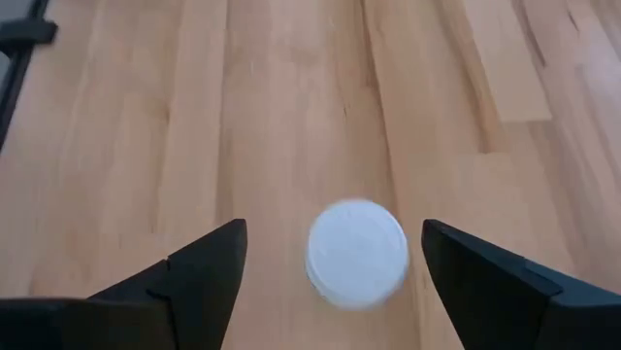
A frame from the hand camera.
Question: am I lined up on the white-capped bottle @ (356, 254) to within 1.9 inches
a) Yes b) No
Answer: a

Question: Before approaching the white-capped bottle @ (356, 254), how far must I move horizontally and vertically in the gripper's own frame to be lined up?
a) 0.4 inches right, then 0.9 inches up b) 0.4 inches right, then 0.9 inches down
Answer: b

